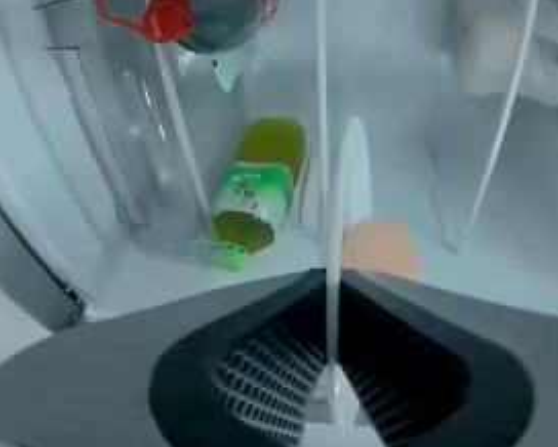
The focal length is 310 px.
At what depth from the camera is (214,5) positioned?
9.49 inches

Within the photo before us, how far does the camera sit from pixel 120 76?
34.1 centimetres

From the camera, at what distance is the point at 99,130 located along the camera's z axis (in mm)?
393

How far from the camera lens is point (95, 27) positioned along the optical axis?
0.280 m

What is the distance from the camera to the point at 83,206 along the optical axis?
0.415 meters

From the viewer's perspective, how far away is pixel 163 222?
51.0cm

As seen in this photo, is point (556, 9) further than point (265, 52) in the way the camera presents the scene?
No

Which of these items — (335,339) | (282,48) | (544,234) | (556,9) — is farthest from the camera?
(282,48)

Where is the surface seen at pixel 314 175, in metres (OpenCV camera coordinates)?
(0.068, -0.092, 0.597)

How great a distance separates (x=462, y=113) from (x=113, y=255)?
27.36 inches

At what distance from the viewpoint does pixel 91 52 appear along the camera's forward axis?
306mm

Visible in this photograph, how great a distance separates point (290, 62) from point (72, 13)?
387mm

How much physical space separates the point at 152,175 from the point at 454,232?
19.30 inches

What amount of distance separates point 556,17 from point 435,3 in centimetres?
21.8

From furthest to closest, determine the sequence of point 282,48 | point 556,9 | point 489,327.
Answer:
1. point 282,48
2. point 556,9
3. point 489,327

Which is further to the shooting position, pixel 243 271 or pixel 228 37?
pixel 243 271

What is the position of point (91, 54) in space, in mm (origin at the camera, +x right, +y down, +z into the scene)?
(-229, -179, 308)

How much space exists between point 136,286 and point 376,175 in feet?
1.504

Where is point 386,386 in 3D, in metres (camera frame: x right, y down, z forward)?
(0.030, 0.051, 0.091)

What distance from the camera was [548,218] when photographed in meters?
0.432

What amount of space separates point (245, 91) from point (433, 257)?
47.3cm

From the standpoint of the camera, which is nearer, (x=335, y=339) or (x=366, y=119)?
(x=335, y=339)

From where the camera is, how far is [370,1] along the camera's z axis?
41.6 cm
